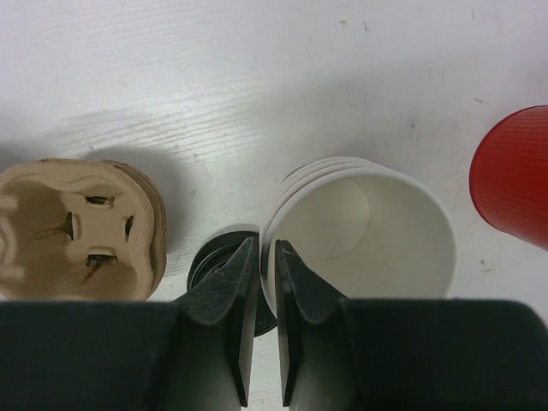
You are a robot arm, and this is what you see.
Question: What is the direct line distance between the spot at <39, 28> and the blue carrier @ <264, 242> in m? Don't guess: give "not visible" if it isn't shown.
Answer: not visible

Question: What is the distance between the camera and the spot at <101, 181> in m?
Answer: 0.201 m.

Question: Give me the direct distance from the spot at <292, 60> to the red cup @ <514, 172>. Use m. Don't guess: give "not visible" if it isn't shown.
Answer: 0.173 m.

